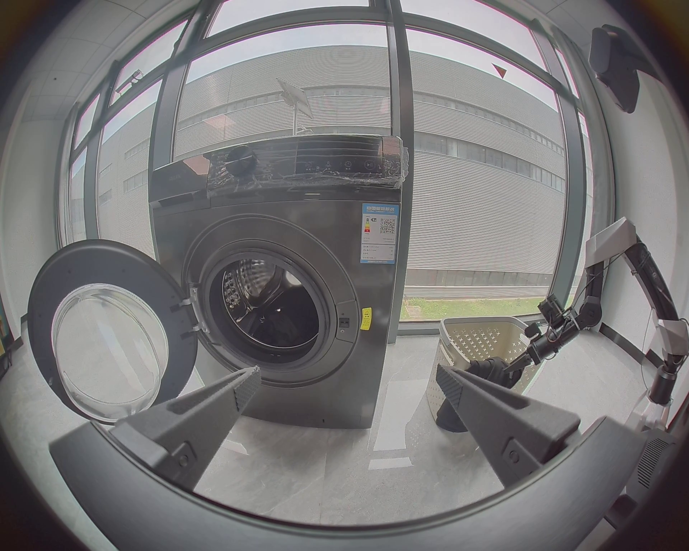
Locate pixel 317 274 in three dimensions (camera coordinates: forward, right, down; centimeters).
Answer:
(37.0, -5.3, -0.1)

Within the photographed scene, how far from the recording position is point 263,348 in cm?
50.8

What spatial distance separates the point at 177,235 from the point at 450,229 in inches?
44.99

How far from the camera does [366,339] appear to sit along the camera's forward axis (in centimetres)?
40.5

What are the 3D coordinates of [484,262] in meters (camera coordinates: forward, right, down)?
(0.975, 0.861, -0.080)

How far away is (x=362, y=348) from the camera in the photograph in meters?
0.414

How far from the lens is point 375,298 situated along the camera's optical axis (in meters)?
0.373

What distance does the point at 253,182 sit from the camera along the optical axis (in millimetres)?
299

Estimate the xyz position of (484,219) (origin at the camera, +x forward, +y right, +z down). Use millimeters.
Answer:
(893, 810, -326)

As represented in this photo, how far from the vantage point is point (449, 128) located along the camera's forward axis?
73.6 cm

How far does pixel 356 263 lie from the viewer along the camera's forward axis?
0.352 metres

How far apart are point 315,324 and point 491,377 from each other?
506mm

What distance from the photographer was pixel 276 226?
336 millimetres

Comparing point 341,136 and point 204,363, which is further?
point 204,363

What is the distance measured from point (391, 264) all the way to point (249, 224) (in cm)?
28.8

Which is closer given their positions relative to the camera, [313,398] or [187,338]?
[187,338]

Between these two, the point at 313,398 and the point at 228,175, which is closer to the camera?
the point at 228,175

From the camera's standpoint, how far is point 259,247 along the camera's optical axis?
1.168 feet

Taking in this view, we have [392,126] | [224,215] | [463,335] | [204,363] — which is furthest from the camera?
[392,126]

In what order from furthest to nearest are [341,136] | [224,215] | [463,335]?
[463,335] > [224,215] > [341,136]

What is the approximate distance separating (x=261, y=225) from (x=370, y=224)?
0.207 metres

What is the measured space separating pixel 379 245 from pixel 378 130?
32.62 inches

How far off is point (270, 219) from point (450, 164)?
0.970 metres
